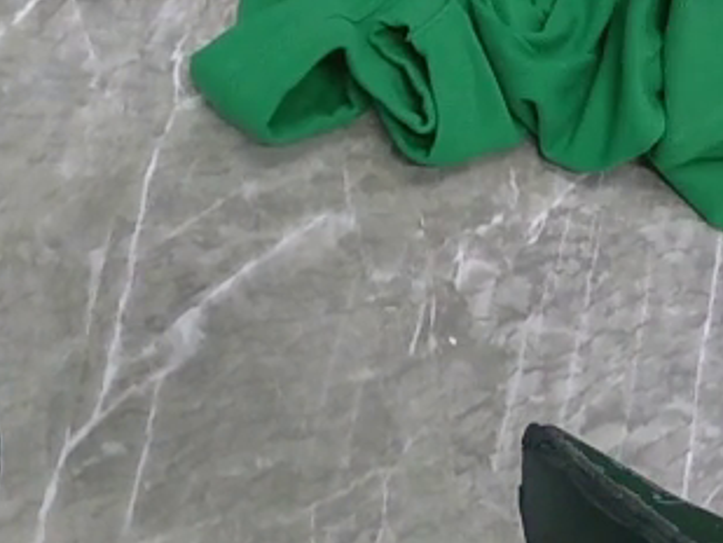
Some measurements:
what is distance between the point at (181, 504) and the point at (663, 143)
Measure in centimeters. Round it. ~28 cm.
Tell me how far it is between the point at (452, 66) and the point at (101, 284). Measure in centimeters. Round it. ~18 cm.
Checking: how far is the point at (663, 143) from my camera right now in centimeters? Round it. ~45 cm.
Estimate the true distance between the point at (471, 424) and the point at (202, 441). Measure in centimeters. Round it. ~12 cm.
